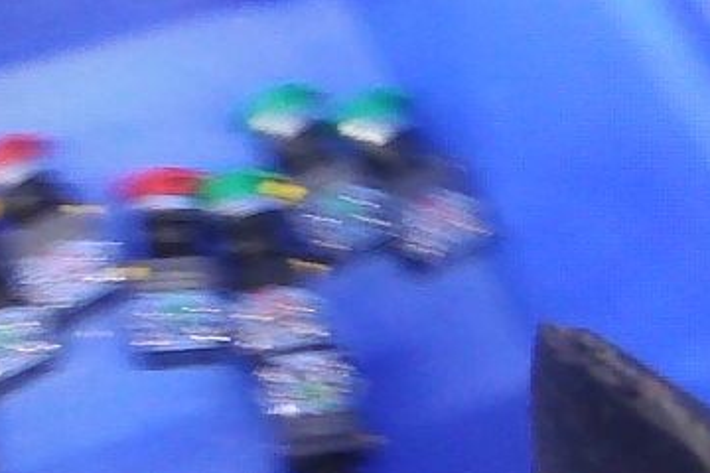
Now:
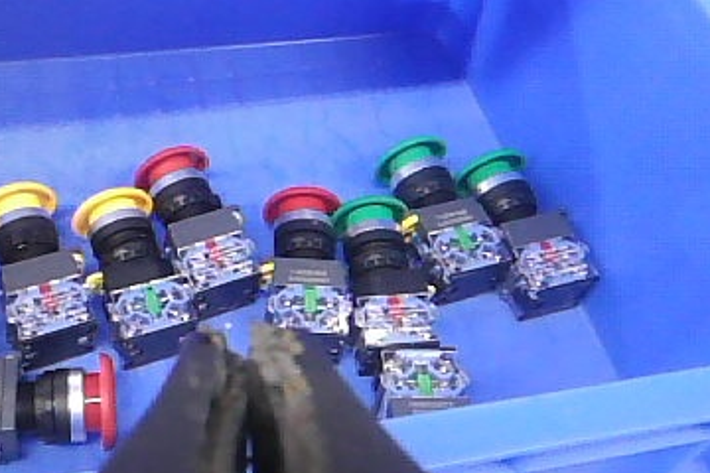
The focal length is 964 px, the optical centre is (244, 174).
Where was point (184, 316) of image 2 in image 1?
[42, 345]
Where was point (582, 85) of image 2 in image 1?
[460, 16]
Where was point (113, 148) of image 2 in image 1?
out of view
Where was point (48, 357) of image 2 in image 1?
out of view
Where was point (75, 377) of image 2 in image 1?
out of view
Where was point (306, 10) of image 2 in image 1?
out of view
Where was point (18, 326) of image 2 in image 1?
out of view
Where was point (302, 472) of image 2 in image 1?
on the gripper
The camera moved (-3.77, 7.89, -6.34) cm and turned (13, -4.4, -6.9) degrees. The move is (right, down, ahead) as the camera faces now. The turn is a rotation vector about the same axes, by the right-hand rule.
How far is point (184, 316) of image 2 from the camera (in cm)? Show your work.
Match in image 1: (42, 345)
Lens distortion: small
Corrected for the turn = (42, 345) rotated by (-13, 4.4, 6.9) degrees = (74, 556)
Disparity in y = 556 - 316 = 240 px
Pixels from centre = 556 - 174 = 382 px
Depth = (focal length * move down - pixels from centre * move ahead) / disparity = (964 * 7.89 - 382 * (-6.34)) / 240 = (7605.96 - (-2421.88)) / 240 = 10027.84 / 240 = 41.8 cm
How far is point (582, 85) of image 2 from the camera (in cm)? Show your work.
Match in image 1: (460, 16)
Lens distortion: small
Corrected for the turn = (460, 16) rotated by (-13, 4.4, 6.9) degrees = (542, 267)
Disparity in y = 267 - 85 = 182 px
Pixels from centre = 267 - 174 = 93 px
Depth = (focal length * move down - pixels from centre * move ahead) / disparity = (964 * 7.89 - 93 * (-6.34)) / 182 = (7605.96 - (-589.62)) / 182 = 8195.58 / 182 = 45.0 cm
